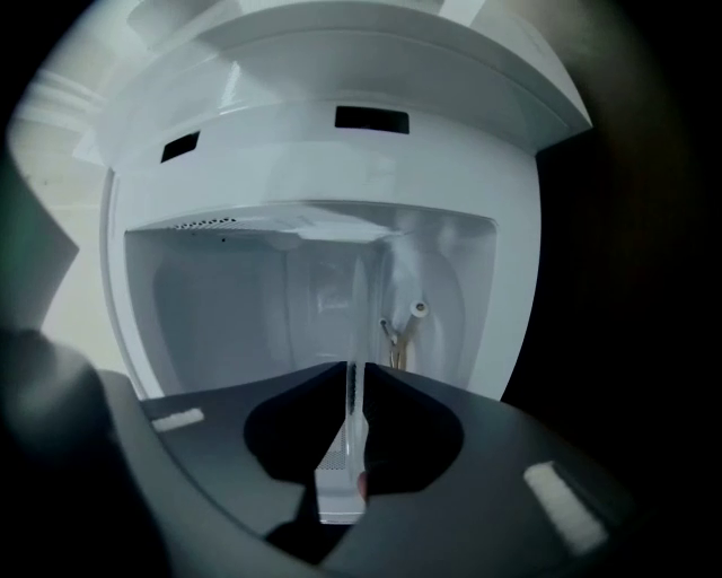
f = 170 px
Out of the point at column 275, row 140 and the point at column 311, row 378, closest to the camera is the point at column 275, row 140.
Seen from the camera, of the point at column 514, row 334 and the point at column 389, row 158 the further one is the point at column 514, row 334.
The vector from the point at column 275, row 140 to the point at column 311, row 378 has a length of 10.0 cm.
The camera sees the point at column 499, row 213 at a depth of 5.2 cm.
